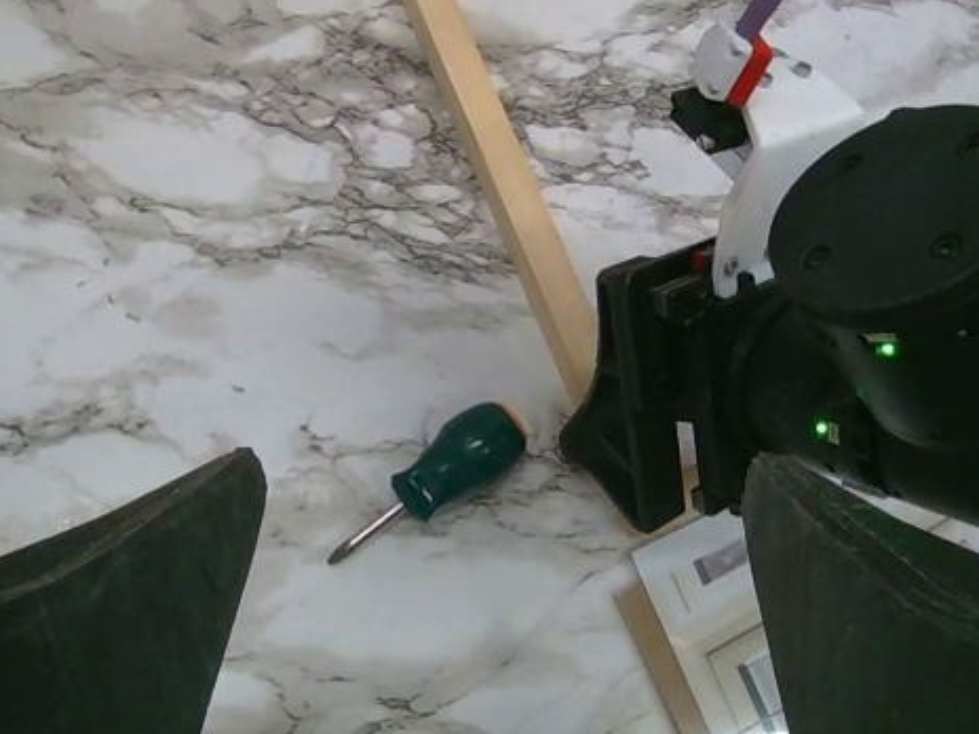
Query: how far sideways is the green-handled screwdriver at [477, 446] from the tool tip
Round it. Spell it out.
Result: left: two centimetres
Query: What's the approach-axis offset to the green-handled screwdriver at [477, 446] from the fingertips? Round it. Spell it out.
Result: twelve centimetres
